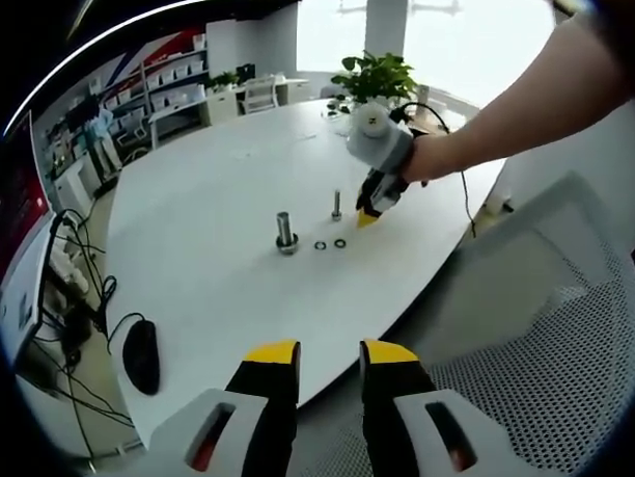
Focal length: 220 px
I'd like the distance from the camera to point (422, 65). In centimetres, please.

156.6 cm

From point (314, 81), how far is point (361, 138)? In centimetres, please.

404.8 cm

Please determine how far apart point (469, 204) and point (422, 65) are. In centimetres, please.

218.4 cm

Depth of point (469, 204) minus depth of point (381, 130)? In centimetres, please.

22.9 cm

